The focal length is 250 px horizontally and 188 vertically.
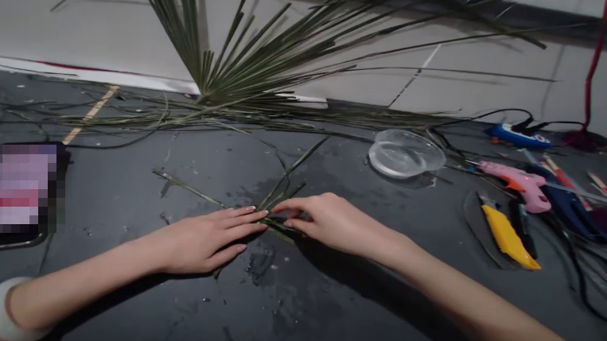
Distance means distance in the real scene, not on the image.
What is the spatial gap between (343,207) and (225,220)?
13.9cm

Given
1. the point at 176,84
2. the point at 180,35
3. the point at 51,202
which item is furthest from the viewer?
the point at 176,84

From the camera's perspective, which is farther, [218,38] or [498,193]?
[498,193]

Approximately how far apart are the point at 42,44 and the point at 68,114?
0.861 feet

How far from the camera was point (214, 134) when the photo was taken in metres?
0.426

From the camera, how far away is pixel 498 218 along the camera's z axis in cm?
48.3

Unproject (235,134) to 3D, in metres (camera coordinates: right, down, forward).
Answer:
(-0.124, -0.086, 0.441)

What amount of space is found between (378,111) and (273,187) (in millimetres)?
369

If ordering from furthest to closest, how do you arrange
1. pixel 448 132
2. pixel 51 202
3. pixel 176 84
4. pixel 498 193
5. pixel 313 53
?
pixel 448 132, pixel 498 193, pixel 176 84, pixel 313 53, pixel 51 202

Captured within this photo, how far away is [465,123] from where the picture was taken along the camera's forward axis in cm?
70.6

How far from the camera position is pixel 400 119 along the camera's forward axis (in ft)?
2.058

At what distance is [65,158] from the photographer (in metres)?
0.297

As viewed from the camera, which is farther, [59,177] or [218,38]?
[218,38]

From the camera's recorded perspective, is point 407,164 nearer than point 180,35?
No

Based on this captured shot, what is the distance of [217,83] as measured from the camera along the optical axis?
44.2 cm

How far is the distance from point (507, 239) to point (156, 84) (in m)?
0.702

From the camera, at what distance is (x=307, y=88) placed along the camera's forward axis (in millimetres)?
592

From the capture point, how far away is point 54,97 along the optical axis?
1.224 feet

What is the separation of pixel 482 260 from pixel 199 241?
39.7cm

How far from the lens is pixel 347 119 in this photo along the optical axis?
56.5 centimetres

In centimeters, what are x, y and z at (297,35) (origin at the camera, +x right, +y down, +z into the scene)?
(-1.3, -29.5, 41.7)

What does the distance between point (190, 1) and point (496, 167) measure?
65.0 centimetres

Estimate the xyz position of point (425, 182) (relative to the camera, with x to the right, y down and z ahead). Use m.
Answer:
(0.206, 0.027, 0.511)
